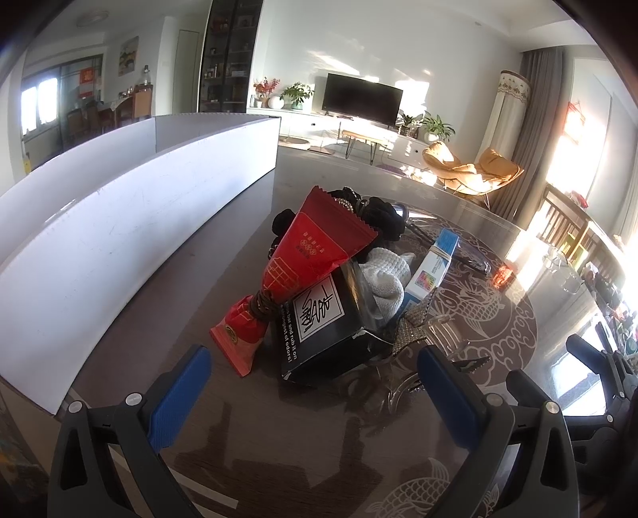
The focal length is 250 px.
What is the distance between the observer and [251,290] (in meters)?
0.195

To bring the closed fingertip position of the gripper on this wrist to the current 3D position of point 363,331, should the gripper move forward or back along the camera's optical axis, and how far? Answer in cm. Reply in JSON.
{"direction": "back", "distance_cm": 2.5}

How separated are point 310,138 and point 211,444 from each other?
9.796 ft

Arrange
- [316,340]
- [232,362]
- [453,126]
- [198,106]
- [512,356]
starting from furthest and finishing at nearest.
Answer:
[198,106], [453,126], [512,356], [232,362], [316,340]

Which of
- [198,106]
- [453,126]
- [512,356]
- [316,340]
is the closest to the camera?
[316,340]

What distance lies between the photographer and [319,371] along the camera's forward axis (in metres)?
0.122

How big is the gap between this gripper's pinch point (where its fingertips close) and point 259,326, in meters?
0.030

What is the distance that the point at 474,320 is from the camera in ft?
0.687

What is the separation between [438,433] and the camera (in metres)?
0.126

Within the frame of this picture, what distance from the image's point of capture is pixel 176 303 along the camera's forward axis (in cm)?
17.2

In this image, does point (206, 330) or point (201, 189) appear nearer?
point (206, 330)

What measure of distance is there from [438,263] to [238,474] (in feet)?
0.697

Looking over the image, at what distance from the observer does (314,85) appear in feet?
7.471

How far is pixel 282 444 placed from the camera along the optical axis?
0.376 ft

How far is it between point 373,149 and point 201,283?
274.4 cm

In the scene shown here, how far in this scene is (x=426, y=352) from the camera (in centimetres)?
9.8

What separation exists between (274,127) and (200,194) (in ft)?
0.670

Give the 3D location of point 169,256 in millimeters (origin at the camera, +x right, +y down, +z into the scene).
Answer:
(-133, -17, 206)

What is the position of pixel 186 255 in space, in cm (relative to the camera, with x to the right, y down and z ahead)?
(-11.8, -1.8, 21.2)

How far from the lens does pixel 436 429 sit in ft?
0.421

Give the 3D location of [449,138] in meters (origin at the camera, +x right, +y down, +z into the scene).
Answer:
(1.601, -1.576, 2.208)

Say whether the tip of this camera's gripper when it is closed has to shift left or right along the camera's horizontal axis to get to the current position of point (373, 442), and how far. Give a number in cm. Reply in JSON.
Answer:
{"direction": "right", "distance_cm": 3.8}

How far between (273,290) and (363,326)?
4.8 cm

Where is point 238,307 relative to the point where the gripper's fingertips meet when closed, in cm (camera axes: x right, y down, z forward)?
(-4.2, -1.6, 0.7)

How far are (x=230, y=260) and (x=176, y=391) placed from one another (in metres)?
0.157

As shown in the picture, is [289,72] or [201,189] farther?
[289,72]

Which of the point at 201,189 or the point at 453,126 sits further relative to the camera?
the point at 453,126
